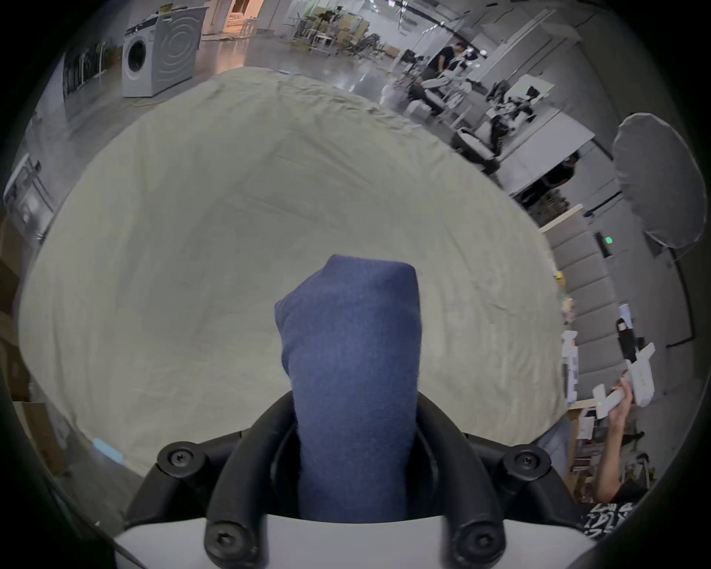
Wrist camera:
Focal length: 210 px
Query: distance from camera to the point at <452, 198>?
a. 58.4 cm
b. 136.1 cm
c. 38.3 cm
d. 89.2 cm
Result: a. 58.4 cm
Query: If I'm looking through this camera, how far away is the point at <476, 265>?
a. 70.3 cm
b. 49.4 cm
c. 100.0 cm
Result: b. 49.4 cm
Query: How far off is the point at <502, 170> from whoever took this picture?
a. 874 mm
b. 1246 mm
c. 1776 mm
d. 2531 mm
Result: d. 2531 mm
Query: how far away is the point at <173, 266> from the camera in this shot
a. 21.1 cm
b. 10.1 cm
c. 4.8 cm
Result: a. 21.1 cm
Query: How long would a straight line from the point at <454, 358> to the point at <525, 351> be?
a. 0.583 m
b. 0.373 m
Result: b. 0.373 m
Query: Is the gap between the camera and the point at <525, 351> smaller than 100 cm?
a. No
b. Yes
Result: b. Yes
